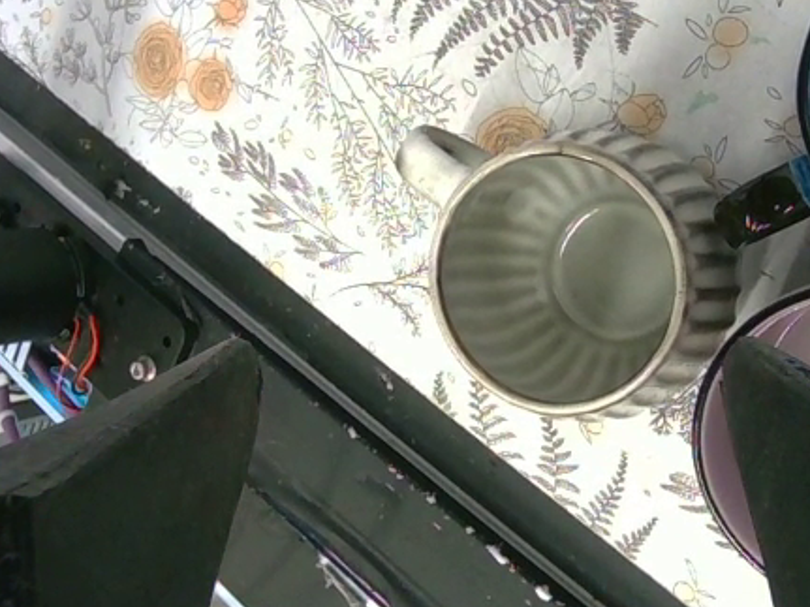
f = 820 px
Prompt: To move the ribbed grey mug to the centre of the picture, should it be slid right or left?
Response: left

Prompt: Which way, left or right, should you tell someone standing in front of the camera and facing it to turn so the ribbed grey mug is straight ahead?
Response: left

